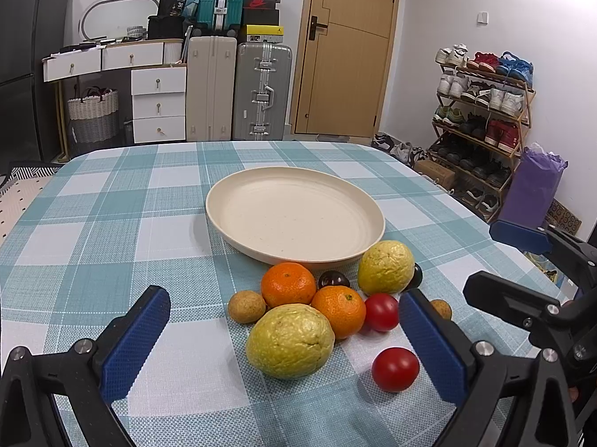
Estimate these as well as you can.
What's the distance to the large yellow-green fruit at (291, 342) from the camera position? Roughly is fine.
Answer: 15 cm.
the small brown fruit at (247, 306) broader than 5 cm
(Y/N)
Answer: N.
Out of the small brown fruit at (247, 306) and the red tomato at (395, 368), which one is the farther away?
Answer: The small brown fruit.
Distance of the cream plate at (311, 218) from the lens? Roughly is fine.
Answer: 37 cm.
